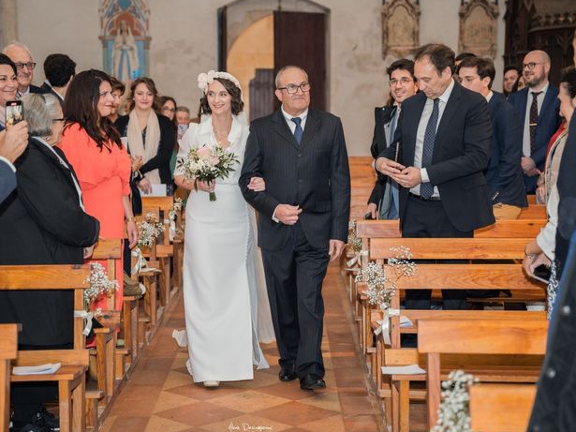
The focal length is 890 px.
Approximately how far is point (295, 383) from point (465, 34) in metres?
10.9

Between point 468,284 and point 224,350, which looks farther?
point 224,350

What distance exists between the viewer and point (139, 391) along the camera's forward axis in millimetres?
5646

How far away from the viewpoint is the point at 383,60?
1561cm

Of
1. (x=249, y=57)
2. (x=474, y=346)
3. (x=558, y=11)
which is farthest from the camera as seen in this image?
(x=249, y=57)

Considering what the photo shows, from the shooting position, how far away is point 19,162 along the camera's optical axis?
14.0 feet

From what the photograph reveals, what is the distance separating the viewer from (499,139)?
20.1 ft

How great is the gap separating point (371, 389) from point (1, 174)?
9.79ft

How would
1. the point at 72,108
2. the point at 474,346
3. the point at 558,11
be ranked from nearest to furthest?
the point at 474,346
the point at 72,108
the point at 558,11

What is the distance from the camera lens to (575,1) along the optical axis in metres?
13.5

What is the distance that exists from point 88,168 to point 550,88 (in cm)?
462

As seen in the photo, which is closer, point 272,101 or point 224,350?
point 224,350

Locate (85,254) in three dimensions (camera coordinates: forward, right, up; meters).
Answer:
(4.98, -1.14, -0.22)

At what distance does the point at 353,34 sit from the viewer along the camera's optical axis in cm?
1553

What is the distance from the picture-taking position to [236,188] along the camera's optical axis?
19.4ft

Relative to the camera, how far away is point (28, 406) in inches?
178

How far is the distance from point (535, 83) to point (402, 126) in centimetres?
323

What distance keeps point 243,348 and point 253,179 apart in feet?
3.64

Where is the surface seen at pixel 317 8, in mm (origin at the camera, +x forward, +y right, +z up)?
(15938, 522, 3724)

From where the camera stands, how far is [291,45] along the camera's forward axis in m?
15.5

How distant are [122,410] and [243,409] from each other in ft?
2.36

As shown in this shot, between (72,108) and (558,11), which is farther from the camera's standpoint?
(558,11)

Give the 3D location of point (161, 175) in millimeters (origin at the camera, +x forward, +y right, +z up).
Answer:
(9229, -1318, 420)
